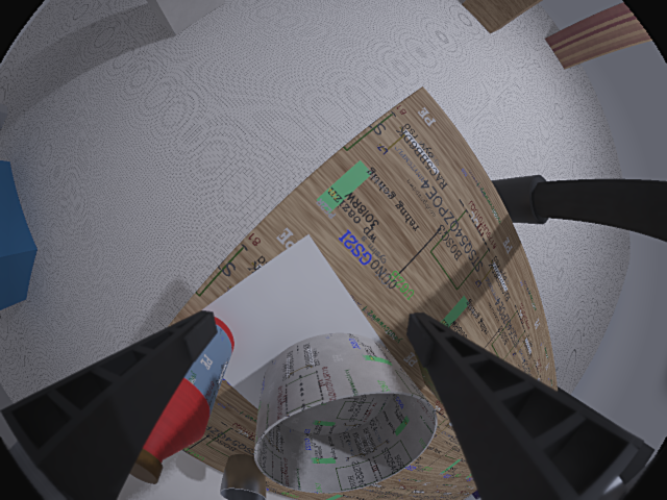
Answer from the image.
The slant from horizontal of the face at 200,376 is 90 deg.
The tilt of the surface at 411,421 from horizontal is 90 deg.
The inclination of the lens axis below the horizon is 77 deg.
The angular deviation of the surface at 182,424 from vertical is 30 deg.
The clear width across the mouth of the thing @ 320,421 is 19.2 centimeters.
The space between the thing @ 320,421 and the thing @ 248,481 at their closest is 11.0 centimeters.
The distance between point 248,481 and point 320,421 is 16.7 centimeters.
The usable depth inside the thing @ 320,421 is 11.0 centimeters.
